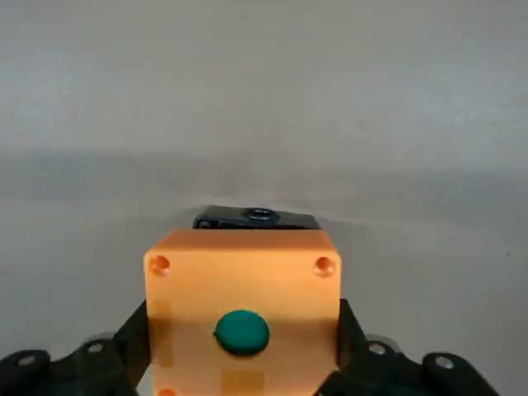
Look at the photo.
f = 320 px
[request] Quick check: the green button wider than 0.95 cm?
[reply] yes
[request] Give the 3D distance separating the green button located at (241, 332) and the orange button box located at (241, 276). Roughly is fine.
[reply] 2 cm
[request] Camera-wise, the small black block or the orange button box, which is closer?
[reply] the orange button box
